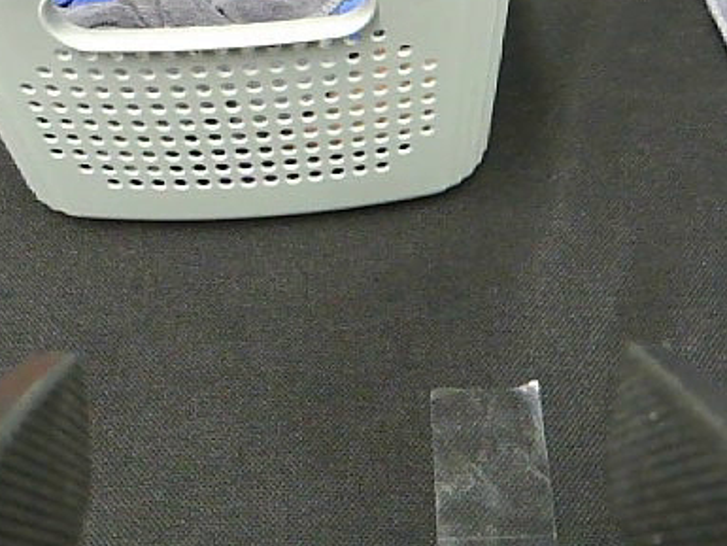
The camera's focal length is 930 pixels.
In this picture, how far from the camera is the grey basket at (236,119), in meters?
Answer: Somewhere near 0.388 m.
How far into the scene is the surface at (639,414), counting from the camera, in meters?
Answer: Roughly 0.112 m from the viewpoint.
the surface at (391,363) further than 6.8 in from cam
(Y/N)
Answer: Y.
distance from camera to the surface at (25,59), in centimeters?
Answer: Approximately 35.6 cm.
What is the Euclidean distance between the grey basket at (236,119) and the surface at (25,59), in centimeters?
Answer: Roughly 8.7 cm.
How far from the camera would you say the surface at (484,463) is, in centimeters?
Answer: It's roughly 38.0 cm from the lens.
